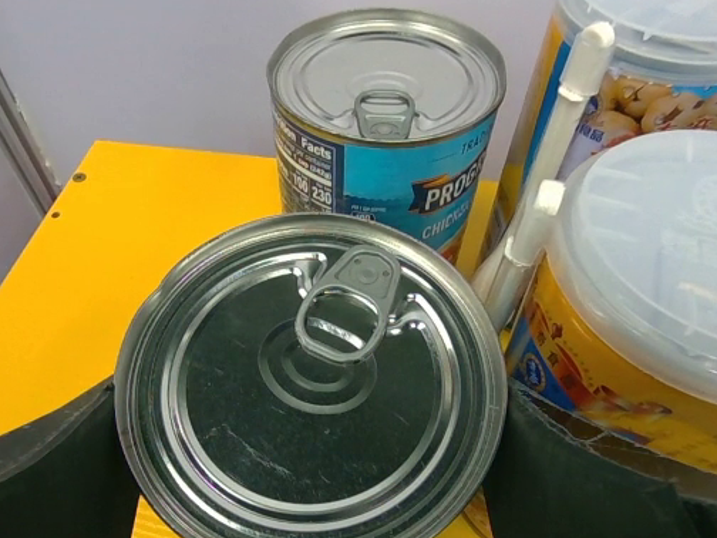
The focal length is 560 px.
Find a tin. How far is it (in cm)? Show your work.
Location: (386, 96)
Edges: (269, 87), (486, 151)
Apparent size = sqrt((486 - 269)^2 + (151 - 87)^2) = 226 px
Actual size ≈ 8.0 cm
Distance from the camera = focal length * actual size / apparent size = 560 * 8.0 / 226 = 19.8 cm
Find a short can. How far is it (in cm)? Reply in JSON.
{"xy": [642, 335], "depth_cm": 9.8}
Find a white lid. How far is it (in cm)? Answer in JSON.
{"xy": [662, 246], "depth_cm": 10.5}
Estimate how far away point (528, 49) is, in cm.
36.0
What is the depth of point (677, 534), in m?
0.063
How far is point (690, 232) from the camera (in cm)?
10.7
